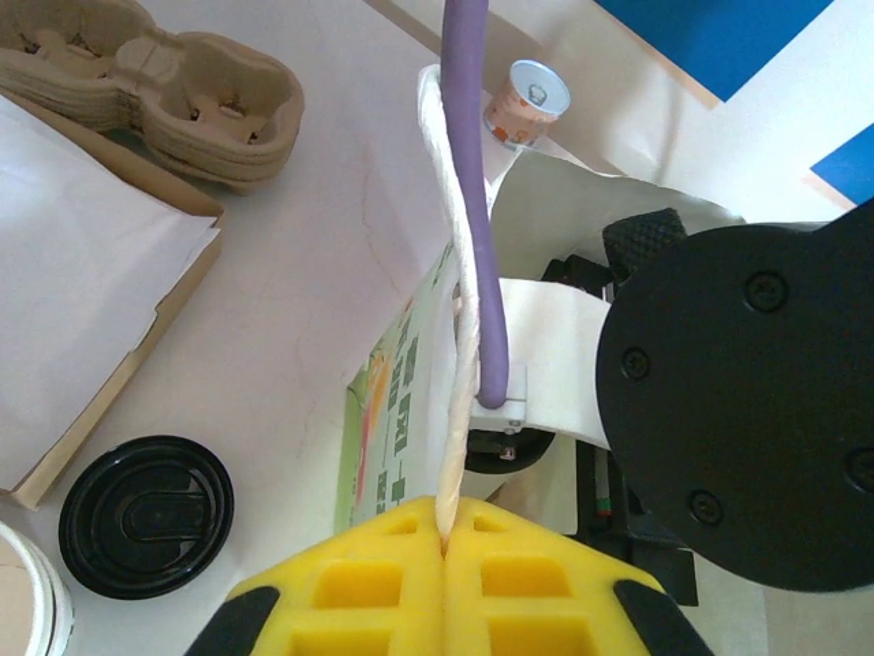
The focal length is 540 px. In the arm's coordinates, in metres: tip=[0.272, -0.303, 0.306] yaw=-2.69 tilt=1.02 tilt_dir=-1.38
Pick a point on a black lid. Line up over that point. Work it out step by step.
Black lid: pixel (146, 515)
Going straight down, the gripper lands at: (269, 602)
Offset right in the picture ~ -0.077 m
Offset up in the picture ~ 0.044 m
Picture right, in the arm's axes = (cos(yaw), sin(yaw)) = (cos(-2.69), sin(-2.69)) = (-0.900, -0.436)
Picture up, in the arm's axes = (-sin(yaw), cos(yaw)) = (0.436, -0.900)
Move = offset right * picture right + offset up * picture up = -0.077 * (-0.900, -0.436) + 0.044 * (0.436, -0.900) = (0.088, -0.006) m
New position = tip + move = (0.272, -0.303) + (0.088, -0.006) = (0.360, -0.309) m
Distance to move = sqrt(0.088**2 + (-0.006)**2) = 0.088 m
Lined up to begin with (within 0.02 m)? 0.088 >= 0.02, so no
